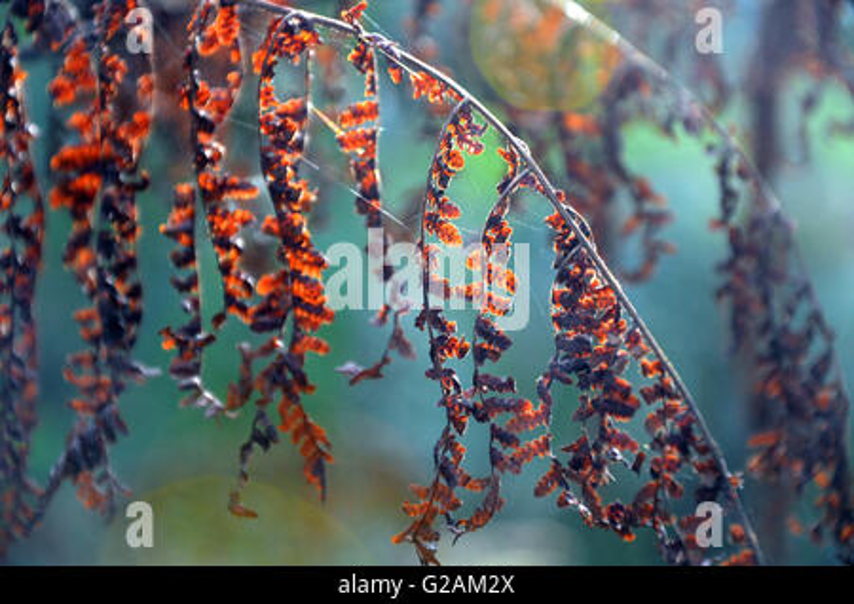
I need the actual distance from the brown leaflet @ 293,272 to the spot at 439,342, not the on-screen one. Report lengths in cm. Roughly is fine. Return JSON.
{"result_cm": 3}
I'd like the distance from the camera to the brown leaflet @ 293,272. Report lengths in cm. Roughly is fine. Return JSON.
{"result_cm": 22}
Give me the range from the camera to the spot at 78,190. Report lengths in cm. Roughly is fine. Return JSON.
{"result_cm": 21}
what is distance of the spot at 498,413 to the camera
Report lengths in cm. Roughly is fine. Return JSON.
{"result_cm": 23}
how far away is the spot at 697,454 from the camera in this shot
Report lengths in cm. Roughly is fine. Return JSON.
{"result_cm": 25}
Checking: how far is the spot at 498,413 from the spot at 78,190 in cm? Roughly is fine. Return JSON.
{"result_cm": 9}
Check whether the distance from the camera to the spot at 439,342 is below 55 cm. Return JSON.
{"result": true}
